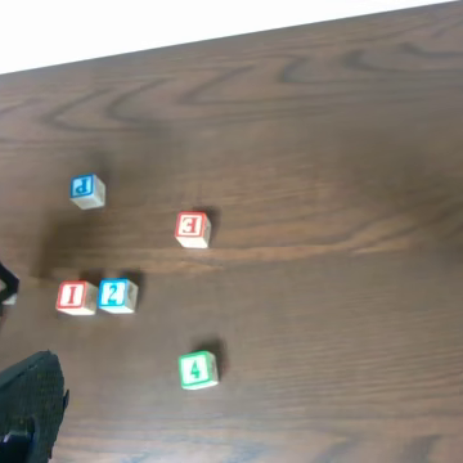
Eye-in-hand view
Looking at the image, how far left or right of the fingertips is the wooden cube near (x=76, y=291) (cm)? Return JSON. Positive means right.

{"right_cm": -19.8}

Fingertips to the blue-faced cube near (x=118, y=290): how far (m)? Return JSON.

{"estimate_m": 0.375}

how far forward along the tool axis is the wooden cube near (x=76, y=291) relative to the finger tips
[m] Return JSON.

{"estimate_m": 0.304}

